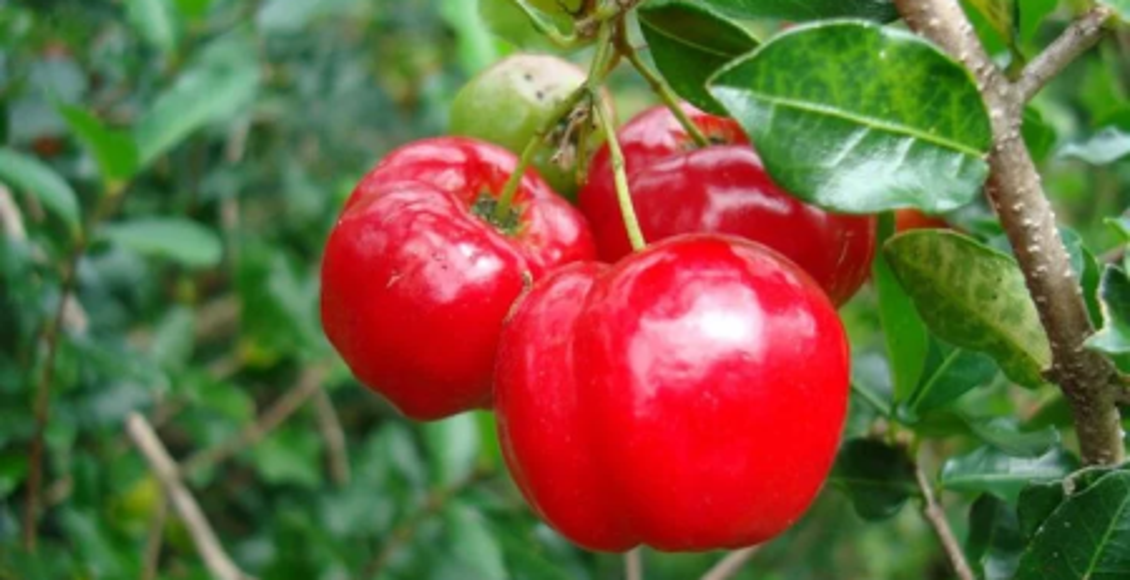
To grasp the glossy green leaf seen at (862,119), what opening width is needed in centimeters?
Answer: I'd say 1.2 centimeters.
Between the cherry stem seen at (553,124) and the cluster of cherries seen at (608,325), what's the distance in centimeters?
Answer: I get 2.2 centimeters.
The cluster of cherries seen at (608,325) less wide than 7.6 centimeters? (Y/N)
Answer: Y.
